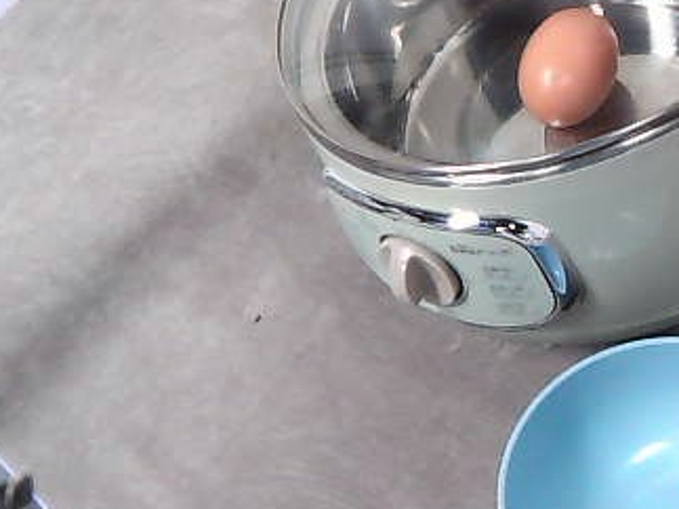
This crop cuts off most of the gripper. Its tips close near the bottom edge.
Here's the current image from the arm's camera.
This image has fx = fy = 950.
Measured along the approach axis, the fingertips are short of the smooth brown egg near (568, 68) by 12.4 in.
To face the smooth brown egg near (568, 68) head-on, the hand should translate 3.4 in to the right and 0.9 in up.
